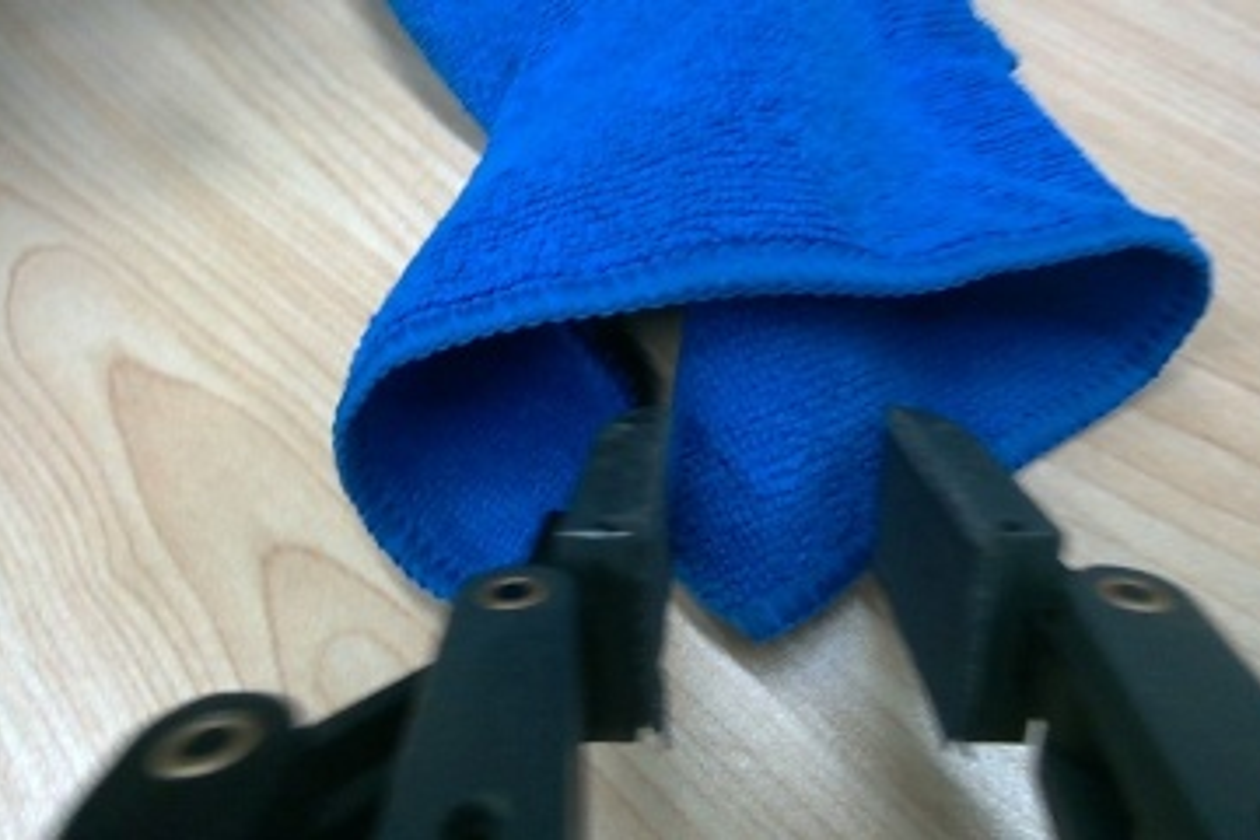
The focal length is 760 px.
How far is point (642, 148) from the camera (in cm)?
9.6
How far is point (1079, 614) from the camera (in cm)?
6.3
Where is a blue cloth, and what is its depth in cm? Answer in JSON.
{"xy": [785, 166], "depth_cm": 9.2}
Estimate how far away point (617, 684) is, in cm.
7.2
